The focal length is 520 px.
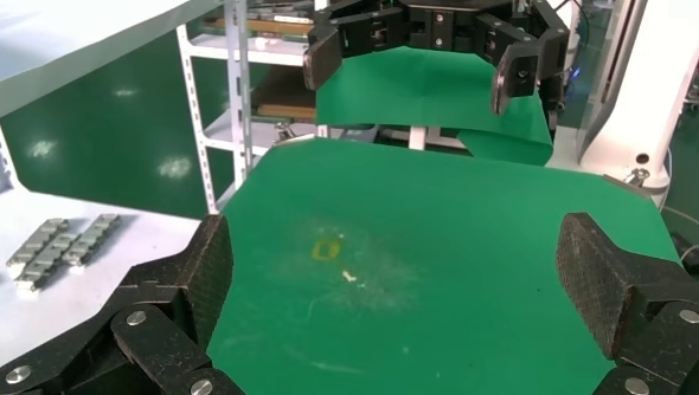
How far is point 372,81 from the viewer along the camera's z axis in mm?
1255

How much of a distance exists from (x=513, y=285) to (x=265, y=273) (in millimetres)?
282

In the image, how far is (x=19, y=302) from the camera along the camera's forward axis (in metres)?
0.67

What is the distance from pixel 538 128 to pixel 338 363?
3.437 ft

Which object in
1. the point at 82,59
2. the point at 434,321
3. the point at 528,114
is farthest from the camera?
the point at 528,114

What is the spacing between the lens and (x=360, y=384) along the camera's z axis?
0.47m

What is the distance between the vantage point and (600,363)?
501 mm

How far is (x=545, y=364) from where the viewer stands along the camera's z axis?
0.50 m

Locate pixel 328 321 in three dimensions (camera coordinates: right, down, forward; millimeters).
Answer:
(-21, 128, 533)

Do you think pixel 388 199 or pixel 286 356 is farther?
pixel 388 199

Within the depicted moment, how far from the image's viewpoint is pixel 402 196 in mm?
724

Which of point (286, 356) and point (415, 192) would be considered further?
point (415, 192)

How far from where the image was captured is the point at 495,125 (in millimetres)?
1301

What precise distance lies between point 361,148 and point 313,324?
375 mm

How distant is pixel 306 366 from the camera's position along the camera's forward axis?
487 mm

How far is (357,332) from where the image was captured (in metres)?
0.52

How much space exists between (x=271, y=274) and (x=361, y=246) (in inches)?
4.57

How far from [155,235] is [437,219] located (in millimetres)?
427

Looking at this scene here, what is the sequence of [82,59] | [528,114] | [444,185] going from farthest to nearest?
[528,114]
[444,185]
[82,59]

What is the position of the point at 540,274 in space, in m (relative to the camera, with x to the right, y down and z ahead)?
(0.224, 0.091, 0.601)

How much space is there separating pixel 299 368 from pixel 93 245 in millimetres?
429

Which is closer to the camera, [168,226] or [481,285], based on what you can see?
[481,285]

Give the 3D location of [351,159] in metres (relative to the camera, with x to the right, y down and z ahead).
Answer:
(0.003, -0.060, 0.802)
